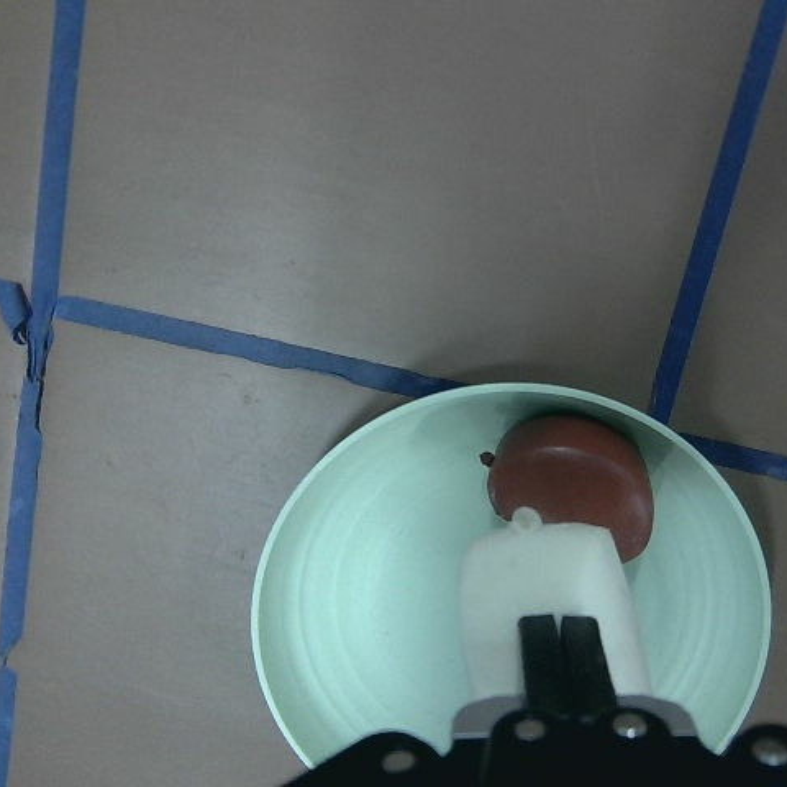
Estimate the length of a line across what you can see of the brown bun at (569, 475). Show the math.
Actual size ≈ 5.7 cm
Edge pixels: (498, 450), (652, 505)
Size in the image = √((652 - 498)² + (505 - 450)²) = 164 px
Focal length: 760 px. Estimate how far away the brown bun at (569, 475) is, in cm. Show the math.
Depth = focal length · actual size / size in the image = 760 · 5.7 / 164 = 26.4 cm
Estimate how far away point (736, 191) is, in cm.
28.1
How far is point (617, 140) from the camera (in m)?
0.276
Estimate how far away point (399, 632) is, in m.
0.313
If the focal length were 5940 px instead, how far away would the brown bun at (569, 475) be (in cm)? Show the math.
Depth = focal length · actual size / size in the image = 5940 · 5.7 / 164 = 206.5 cm
